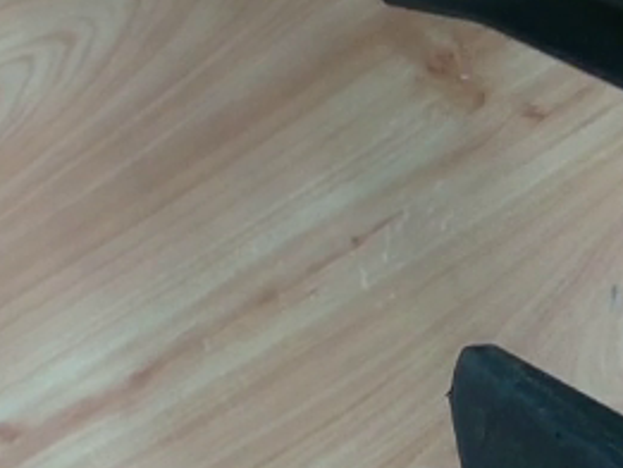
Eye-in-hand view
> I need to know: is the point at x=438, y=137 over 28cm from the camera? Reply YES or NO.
YES.
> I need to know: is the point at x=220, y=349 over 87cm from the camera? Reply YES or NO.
NO.
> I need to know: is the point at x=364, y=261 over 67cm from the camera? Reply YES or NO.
NO.
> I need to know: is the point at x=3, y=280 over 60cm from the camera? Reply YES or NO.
NO.
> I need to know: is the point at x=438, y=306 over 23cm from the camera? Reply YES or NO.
YES.
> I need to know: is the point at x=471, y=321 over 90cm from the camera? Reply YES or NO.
NO.
